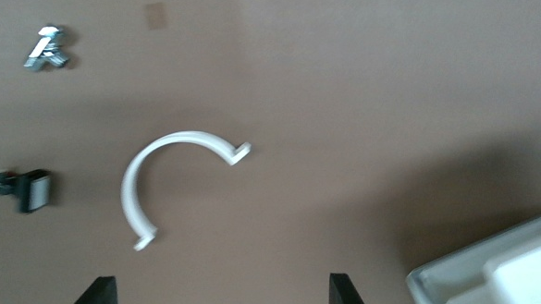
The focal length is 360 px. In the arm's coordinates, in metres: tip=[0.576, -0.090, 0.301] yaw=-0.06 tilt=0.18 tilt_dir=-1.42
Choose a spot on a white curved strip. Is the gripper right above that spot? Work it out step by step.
White curved strip: at (213, 142)
Going straight down, the gripper lands at: (230, 132)
Offset right in the image ≈ -0.022 m
Offset up in the image ≈ -0.009 m
Image right, in the arm's axes = (cos(yaw), sin(yaw)) = (cos(-0.06), sin(-0.06)) = (0.998, -0.060)
Image up, in the arm's axes = (-sin(yaw), cos(yaw)) = (0.060, 0.998)
Move = offset right × image right + offset up × image up = -0.022 × (0.998, -0.060) + (-0.009) × (0.060, 0.998) = (-0.022, -0.008) m
New position = tip + move = (0.576, -0.090) + (-0.022, -0.008) = (0.554, -0.098) m
Length of the move = √((-0.022)² + (-0.008)²) = 0.023 m
Lined up (within 0.02 m)? 0.023 ≥ 0.02, so no
